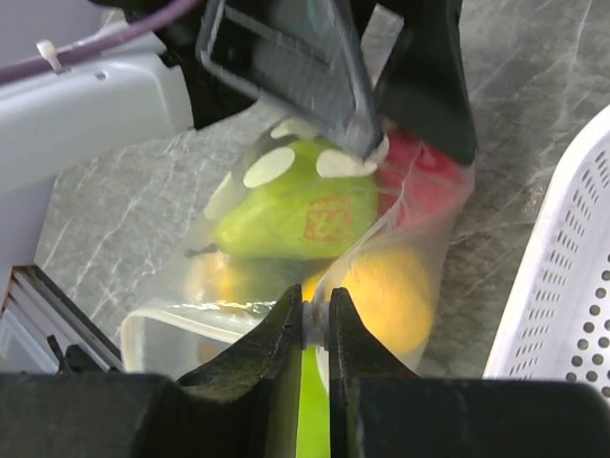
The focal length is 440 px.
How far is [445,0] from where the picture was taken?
0.754ft

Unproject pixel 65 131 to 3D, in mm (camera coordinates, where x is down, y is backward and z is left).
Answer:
(-55, -256, 134)

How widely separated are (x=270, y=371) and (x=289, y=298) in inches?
2.00

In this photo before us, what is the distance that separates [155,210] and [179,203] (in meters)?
0.041

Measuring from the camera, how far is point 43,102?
0.797 ft

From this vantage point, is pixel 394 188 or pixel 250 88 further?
pixel 394 188

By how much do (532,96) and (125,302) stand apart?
49.8 centimetres

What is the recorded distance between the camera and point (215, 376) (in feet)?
0.249

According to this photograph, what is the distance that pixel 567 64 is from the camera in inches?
11.65

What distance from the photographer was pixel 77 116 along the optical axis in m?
0.255

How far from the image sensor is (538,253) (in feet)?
0.727

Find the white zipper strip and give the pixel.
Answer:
(315,321)

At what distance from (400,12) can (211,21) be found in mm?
114

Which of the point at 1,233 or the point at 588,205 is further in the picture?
the point at 1,233

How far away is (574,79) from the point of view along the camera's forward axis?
0.293 meters

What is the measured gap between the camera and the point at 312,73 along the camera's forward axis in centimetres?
17.3

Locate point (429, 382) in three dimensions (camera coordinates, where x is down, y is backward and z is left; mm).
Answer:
(12, -33, -9)

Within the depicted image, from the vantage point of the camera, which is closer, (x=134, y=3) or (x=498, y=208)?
(x=134, y=3)
